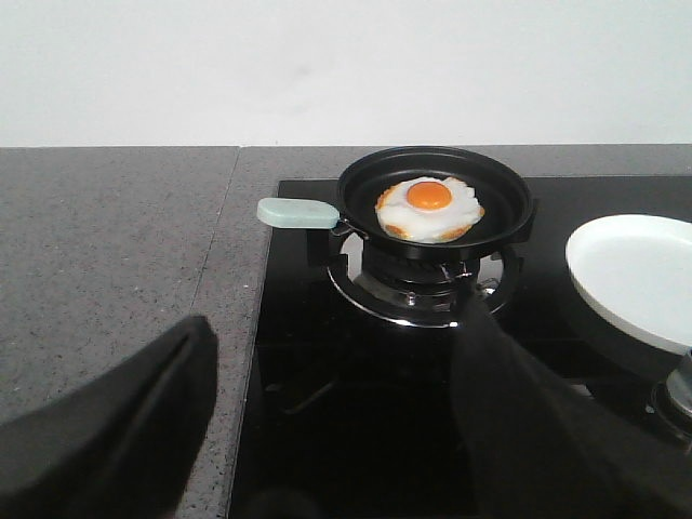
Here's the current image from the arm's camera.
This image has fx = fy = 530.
Would pulling the pale green handle toward the fried egg at 424,210 mean dragging it to the right in the image?
(A) yes (B) no
A
Keeping the pale green handle visible while masking the fried egg at 424,210, from which side of the image should a card slide in: left or right?
(A) left (B) right
B
